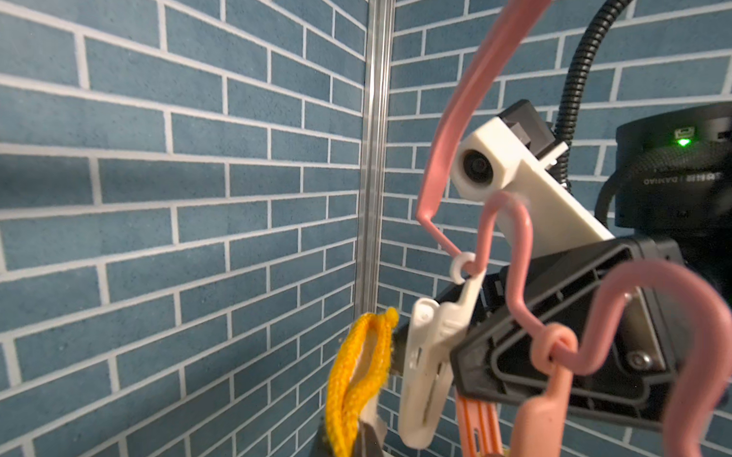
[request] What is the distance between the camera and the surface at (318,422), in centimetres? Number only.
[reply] 59.8
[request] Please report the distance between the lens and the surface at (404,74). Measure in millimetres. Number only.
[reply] 574
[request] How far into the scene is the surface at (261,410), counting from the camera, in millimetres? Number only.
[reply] 456
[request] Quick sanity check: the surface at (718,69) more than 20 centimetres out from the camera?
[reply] yes
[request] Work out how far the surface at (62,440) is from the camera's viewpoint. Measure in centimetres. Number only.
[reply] 24.3
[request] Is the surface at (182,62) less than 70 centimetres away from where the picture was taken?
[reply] yes
